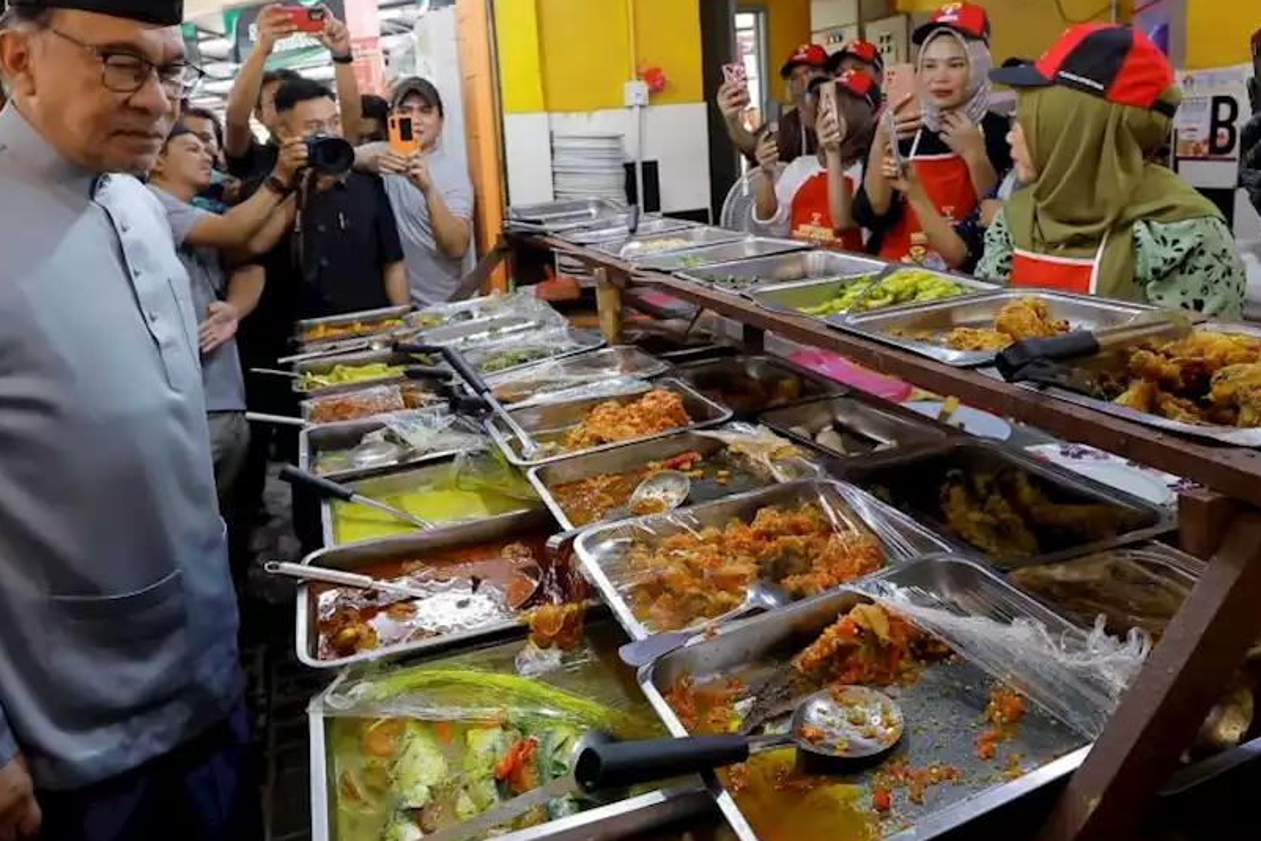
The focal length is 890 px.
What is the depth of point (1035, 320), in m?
1.832
